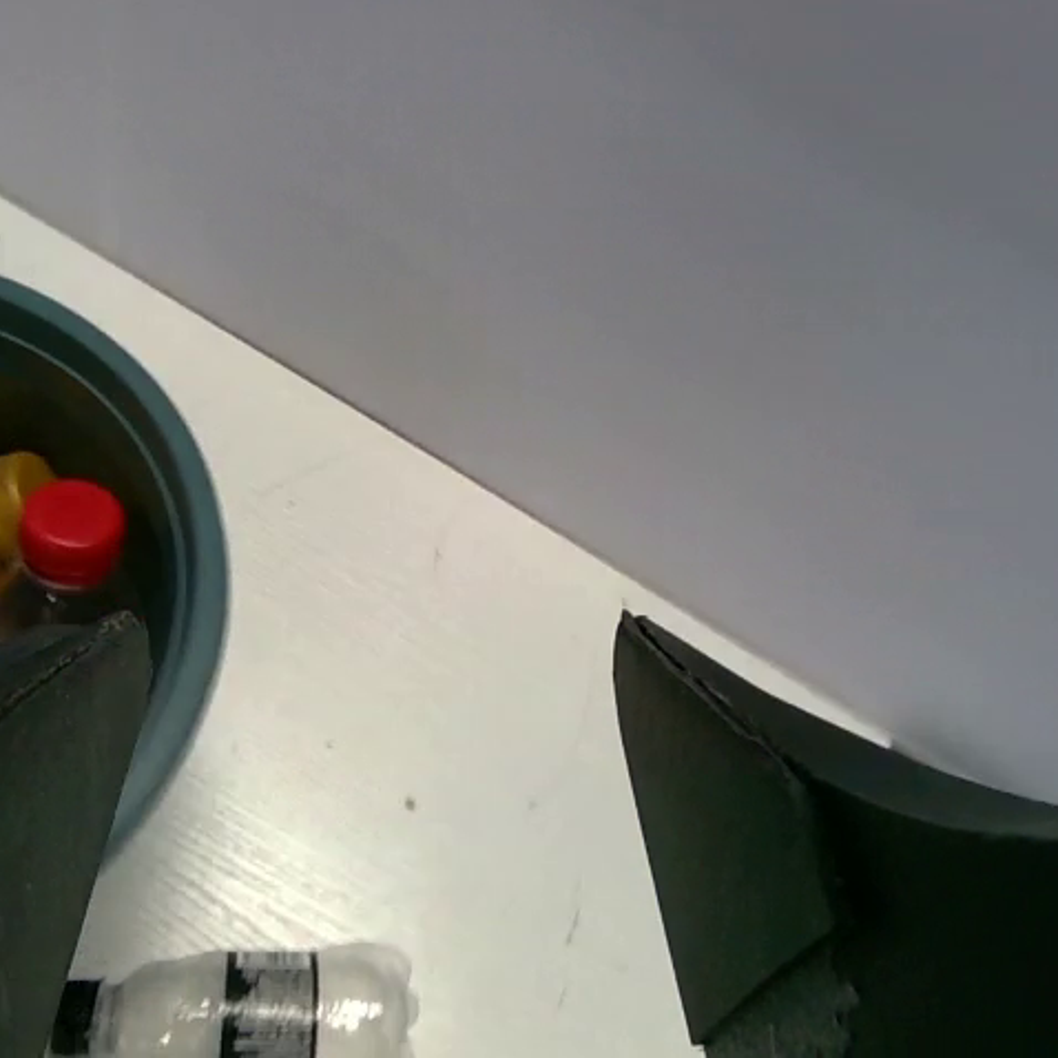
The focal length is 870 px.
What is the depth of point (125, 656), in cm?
13.9
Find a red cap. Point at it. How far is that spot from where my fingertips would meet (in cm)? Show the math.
Where the fingertips would meet: at (380, 636), depth ~ 14.9 cm
Red cap: at (74, 521), depth ~ 27.2 cm
Ahead = object depth - fingertip depth = 27.2 - 14.9 = 12.3 cm
Right of the fingertips ~ -10.1 cm
Down from the fingertips ~ -2.2 cm
Distance = sqrt(ahead**2 + right**2 + down**2) = sqrt(12.3**2 + (-10.1)**2 + (-2.2)**2) = 16.1 cm
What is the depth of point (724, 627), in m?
0.598
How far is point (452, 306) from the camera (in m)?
0.506
